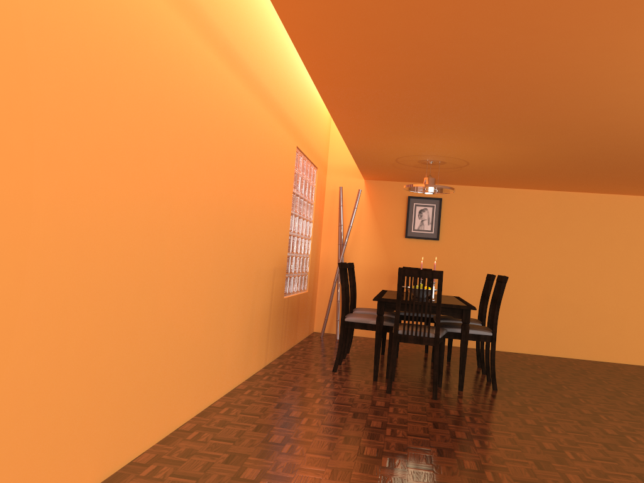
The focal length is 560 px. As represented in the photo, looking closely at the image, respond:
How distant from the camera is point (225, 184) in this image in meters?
2.91

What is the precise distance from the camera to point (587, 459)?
8.38 feet

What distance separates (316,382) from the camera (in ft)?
12.0

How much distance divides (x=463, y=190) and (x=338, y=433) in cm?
389

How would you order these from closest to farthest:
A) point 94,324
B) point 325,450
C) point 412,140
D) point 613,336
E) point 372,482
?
point 94,324 → point 372,482 → point 325,450 → point 412,140 → point 613,336

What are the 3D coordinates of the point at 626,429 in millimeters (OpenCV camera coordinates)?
(1702, 1054, 3122)

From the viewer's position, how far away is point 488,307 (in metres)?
5.87

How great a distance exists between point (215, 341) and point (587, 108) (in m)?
2.31

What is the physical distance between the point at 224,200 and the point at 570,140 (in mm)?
2290

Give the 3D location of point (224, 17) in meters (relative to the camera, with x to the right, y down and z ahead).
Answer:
(-0.47, -1.09, 2.72)

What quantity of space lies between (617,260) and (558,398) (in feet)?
8.30

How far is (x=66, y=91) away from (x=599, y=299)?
5555mm

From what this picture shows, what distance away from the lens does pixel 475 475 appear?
2239 millimetres

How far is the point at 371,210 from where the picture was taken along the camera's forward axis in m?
6.11

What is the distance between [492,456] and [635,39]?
1800 millimetres

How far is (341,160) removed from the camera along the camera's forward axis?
6.18 m

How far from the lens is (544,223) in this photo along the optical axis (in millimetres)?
5822

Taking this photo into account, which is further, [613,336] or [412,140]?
[613,336]

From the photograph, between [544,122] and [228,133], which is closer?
[228,133]

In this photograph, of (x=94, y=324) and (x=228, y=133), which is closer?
(x=94, y=324)

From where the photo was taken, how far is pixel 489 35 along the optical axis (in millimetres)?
2118

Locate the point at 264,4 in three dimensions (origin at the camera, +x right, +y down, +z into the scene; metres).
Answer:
(-0.35, -1.42, 3.35)

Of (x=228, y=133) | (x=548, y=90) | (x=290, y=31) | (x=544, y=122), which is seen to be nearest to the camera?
(x=290, y=31)
